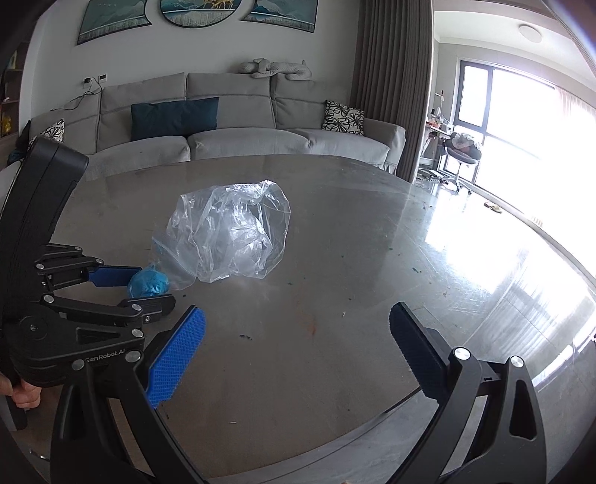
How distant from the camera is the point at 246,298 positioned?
18.5 cm

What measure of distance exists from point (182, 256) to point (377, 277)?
0.19m

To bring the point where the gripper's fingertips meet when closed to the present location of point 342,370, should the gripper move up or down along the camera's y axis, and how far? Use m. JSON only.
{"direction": "down", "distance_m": 0.049}

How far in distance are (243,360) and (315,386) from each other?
5.1 cm

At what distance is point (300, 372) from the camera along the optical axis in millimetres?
134

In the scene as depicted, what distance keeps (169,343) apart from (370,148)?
177.9cm

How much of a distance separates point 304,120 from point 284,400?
6.576 feet

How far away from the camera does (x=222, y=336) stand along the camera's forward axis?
0.495 ft

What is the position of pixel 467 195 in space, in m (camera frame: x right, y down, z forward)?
(2.269, -0.664, 2.378)

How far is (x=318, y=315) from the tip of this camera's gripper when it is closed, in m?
0.06

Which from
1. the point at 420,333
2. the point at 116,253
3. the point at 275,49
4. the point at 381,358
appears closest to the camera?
the point at 420,333

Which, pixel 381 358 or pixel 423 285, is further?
pixel 423 285

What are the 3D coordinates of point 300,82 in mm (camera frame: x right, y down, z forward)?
(28, -1447, 1653)

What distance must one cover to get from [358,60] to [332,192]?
2538mm

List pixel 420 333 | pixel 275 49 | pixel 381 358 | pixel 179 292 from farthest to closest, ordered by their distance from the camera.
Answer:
pixel 275 49 > pixel 179 292 > pixel 381 358 > pixel 420 333

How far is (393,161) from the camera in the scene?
5.715 ft

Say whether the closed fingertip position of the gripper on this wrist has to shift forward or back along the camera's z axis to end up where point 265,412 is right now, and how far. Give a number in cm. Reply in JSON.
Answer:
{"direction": "back", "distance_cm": 2.1}

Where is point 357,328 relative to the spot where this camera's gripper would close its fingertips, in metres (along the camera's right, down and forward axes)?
(0.046, 0.030, 0.039)

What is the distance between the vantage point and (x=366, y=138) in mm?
1604

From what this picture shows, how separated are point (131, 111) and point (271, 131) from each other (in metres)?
1.01

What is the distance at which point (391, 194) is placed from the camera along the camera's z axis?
463 mm

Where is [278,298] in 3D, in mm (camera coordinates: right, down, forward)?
(-16, 45, 189)

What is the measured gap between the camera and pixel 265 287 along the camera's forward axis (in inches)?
7.78

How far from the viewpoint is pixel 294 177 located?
480mm

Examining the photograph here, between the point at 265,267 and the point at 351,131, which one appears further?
the point at 351,131

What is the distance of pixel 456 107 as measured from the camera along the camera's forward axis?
2.54 m

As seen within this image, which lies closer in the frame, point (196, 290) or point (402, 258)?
point (196, 290)
